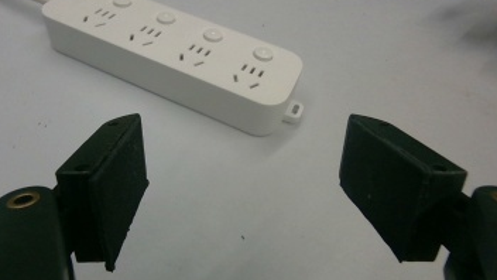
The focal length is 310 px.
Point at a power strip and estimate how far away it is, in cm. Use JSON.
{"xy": [212, 68], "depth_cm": 21.4}
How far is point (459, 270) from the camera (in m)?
0.068
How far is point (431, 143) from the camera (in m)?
0.236
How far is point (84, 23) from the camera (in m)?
0.231
